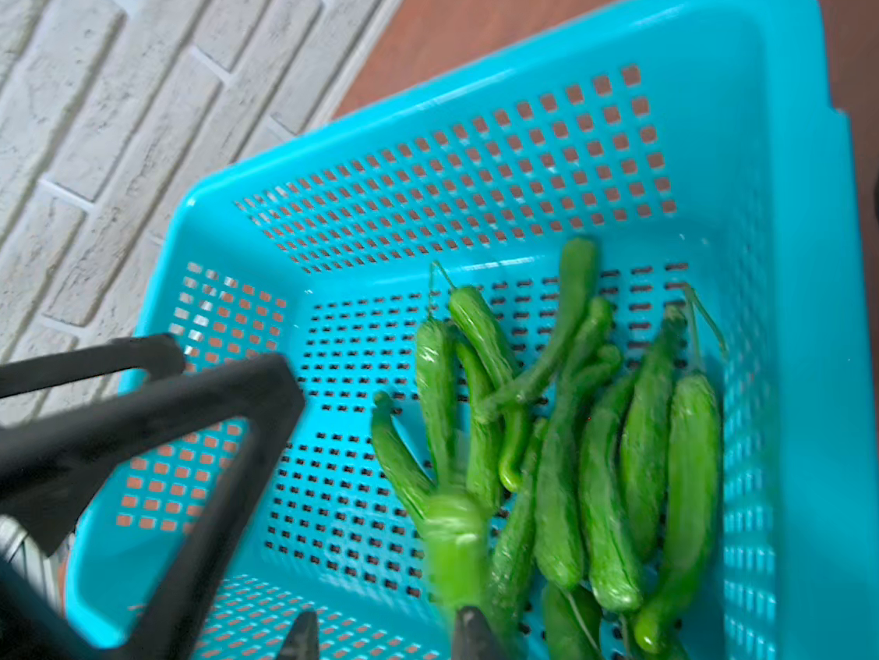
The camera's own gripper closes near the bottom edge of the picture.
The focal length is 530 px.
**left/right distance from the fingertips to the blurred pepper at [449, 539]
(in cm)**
Right by 2.1 cm

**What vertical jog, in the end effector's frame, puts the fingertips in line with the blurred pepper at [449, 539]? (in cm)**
Down by 8.8 cm

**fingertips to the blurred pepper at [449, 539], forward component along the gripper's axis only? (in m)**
0.110 m

